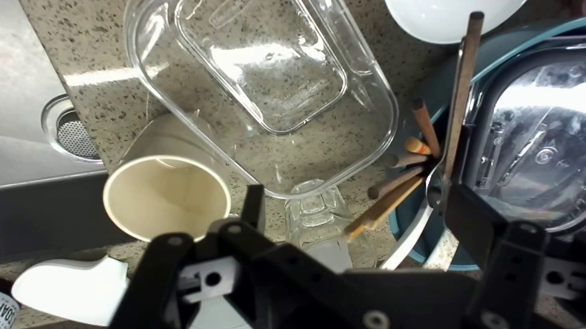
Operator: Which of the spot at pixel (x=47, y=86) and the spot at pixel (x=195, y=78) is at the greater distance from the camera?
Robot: spot at pixel (x=47, y=86)
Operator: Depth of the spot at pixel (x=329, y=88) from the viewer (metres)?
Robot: 0.324
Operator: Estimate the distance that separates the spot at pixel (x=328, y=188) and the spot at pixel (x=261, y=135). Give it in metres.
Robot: 0.096
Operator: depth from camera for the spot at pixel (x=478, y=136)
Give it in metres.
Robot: 0.248
